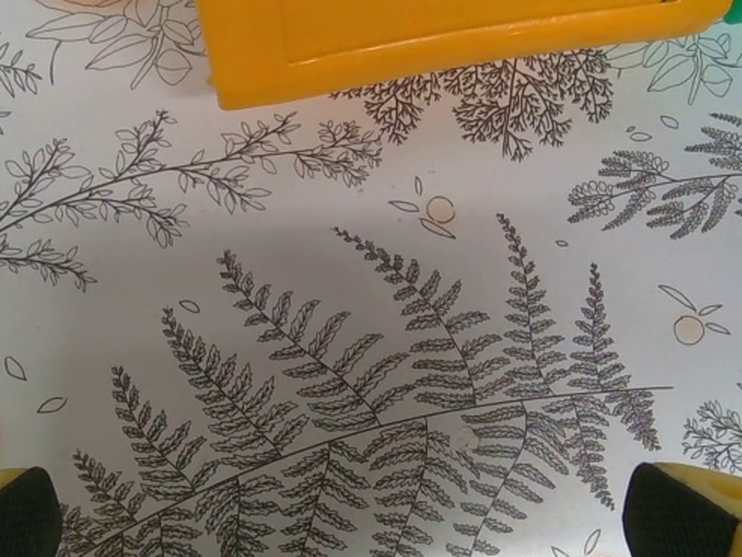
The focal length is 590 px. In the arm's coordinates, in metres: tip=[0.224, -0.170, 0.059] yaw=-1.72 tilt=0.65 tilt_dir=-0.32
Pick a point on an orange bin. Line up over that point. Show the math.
Orange bin: at (392, 3)
Spot straight below the gripper: (313, 459)
Error right in the picture ≈ 0.014 m
Error up in the picture ≈ 0.093 m
Picture right, in the arm's axes = (cos(yaw), sin(yaw)) = (cos(-1.72), sin(-1.72)) = (-0.149, -0.989)
Picture up, in the arm's axes = (-sin(yaw), cos(yaw)) = (0.989, -0.149)
Move = error right × picture right + error up × picture up = 0.014 × (-0.149, -0.989) + 0.093 × (0.989, -0.149) = (0.090, -0.028) m
Goal = tip + move = (0.224, -0.170) + (0.090, -0.028) = (0.314, -0.198) m
Distance to move = √(0.090² + (-0.028)²) = 0.094 m
Lined up already (within 0.02 m)? 0.094 ≥ 0.02, so no
